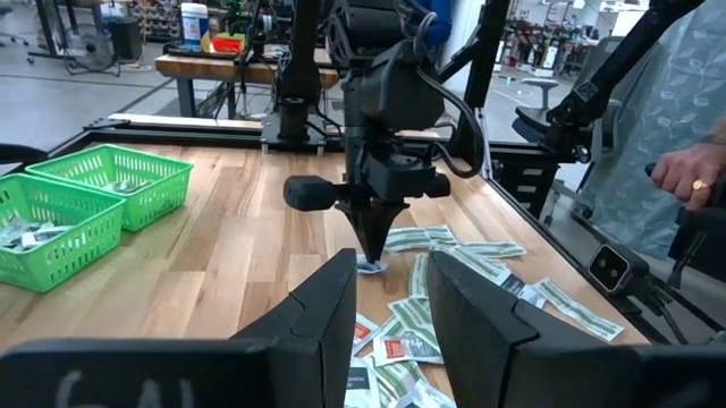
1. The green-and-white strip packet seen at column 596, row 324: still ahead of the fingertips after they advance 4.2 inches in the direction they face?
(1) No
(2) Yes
(2) Yes
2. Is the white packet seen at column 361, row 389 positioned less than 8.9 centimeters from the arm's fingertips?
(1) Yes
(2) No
(2) No
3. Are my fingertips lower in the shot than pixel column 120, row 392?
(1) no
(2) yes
(1) no
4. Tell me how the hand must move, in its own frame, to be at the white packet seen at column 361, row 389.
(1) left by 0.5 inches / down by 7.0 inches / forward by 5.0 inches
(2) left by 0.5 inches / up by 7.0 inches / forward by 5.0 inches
(1) left by 0.5 inches / down by 7.0 inches / forward by 5.0 inches
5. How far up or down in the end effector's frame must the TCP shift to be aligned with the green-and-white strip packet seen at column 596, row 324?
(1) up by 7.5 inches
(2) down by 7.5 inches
(2) down by 7.5 inches
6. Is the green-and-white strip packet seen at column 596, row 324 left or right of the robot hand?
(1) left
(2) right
(2) right
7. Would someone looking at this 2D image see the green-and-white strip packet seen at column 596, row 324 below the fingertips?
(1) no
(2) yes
(2) yes
